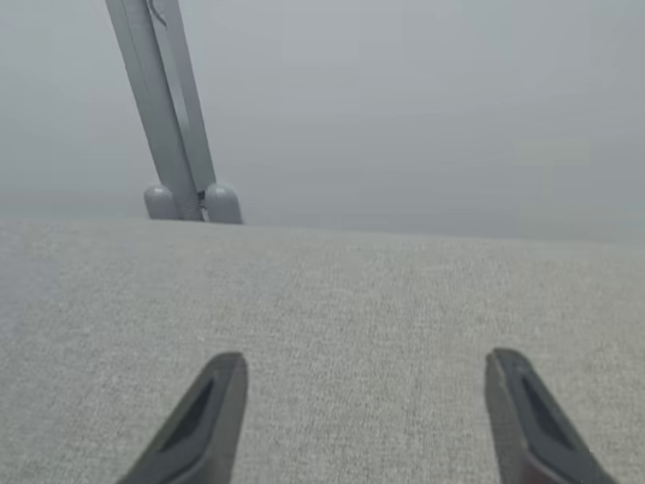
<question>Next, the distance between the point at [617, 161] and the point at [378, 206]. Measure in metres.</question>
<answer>0.266</answer>
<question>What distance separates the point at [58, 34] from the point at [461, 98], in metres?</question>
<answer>0.429</answer>
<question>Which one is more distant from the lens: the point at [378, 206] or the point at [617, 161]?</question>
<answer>point at [378, 206]</answer>
